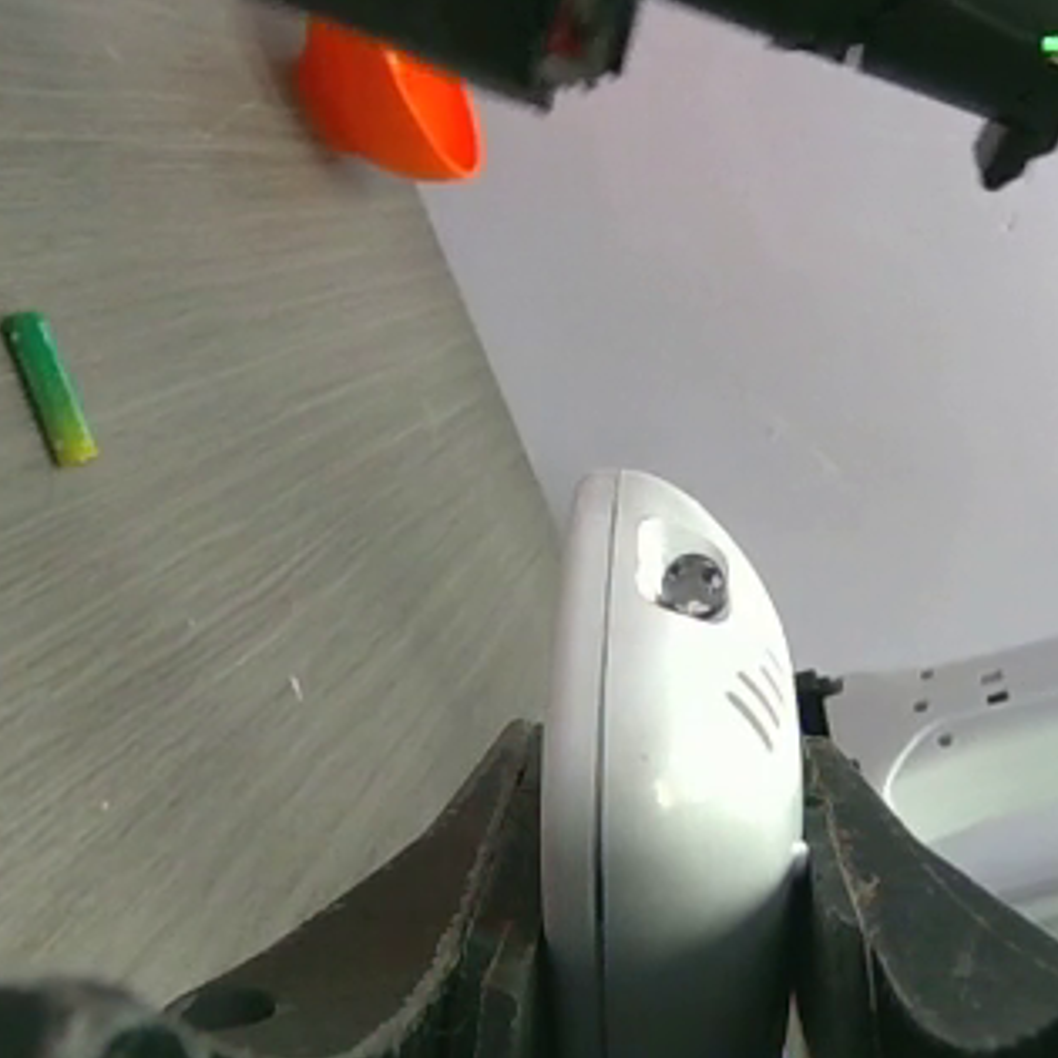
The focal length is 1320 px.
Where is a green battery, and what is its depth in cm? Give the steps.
Location: (55, 404)
Opposite edges: (19, 312), (79, 462)
Size in the image = sqrt((79 - 19)^2 + (462 - 312)^2) = 162 px
Real size: about 4.3 cm
Distance = focal length * real size / size in the image = 1320 * 4.3 / 162 = 35.0 cm
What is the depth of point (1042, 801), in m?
0.515
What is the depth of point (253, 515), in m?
0.449
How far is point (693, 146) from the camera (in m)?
0.750
